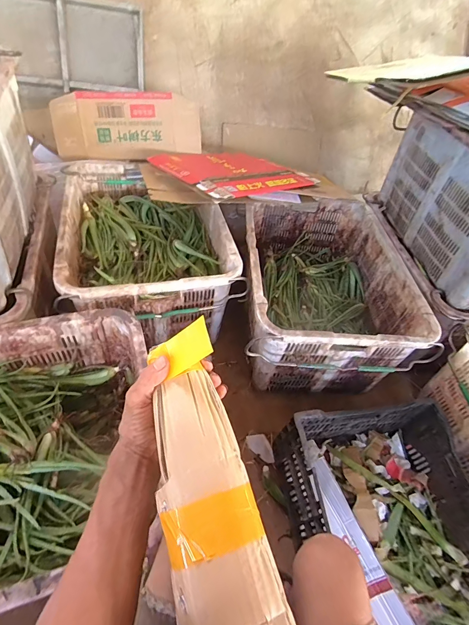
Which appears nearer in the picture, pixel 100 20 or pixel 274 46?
pixel 100 20

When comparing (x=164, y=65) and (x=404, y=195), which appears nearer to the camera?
(x=404, y=195)

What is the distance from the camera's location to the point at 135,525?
31.9 centimetres

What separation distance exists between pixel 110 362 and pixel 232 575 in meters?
0.623

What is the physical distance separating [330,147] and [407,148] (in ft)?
1.619

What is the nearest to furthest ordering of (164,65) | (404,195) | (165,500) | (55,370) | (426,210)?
1. (165,500)
2. (55,370)
3. (426,210)
4. (404,195)
5. (164,65)

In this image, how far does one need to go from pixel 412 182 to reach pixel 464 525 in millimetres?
940

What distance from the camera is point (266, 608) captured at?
0.846 ft

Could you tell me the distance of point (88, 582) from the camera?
0.280 metres

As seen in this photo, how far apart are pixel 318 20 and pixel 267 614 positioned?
177.9cm

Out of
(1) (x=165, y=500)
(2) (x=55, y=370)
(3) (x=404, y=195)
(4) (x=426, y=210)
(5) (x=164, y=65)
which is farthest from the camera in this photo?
(5) (x=164, y=65)

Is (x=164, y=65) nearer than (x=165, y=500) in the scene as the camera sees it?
No

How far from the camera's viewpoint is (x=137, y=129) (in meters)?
1.115

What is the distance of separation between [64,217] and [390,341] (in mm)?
912

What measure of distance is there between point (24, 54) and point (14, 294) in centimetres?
101.9

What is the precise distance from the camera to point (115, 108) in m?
1.070

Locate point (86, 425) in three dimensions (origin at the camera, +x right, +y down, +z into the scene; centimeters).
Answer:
(-33.3, 25.4, 72.5)

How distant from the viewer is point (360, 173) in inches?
63.66

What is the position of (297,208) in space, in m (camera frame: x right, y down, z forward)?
(0.239, -0.398, 1.226)

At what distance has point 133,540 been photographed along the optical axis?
31.3 cm

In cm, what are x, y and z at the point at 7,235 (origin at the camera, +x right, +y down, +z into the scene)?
(-48.6, -16.5, 68.7)

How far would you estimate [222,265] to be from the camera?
988 millimetres

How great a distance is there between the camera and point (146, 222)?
1112 millimetres
